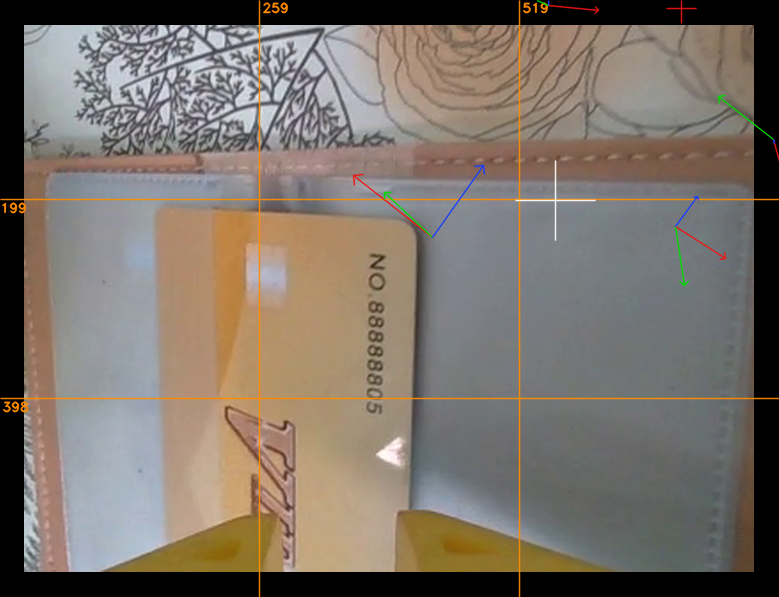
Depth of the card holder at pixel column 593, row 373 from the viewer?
10.3 cm.
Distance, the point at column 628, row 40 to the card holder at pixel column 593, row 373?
4.6 cm.
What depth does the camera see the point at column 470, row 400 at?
11.2 cm.
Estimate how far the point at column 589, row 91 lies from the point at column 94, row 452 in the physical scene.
13.1 cm.
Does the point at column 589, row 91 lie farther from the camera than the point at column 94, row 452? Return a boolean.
False
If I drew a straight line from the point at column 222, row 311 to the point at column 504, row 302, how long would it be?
5.6 cm.
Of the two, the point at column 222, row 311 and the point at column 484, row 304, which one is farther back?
The point at column 222, row 311.
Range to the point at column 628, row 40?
9.5 cm.
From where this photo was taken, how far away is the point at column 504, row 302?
10.7 cm.
